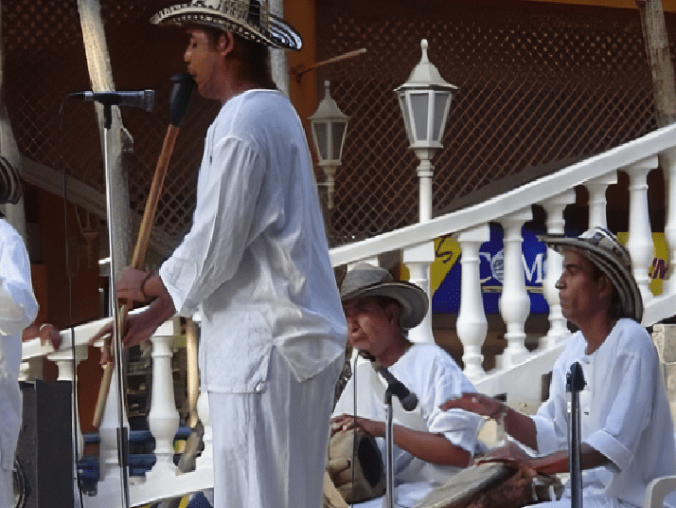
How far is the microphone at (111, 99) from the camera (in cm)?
446.5
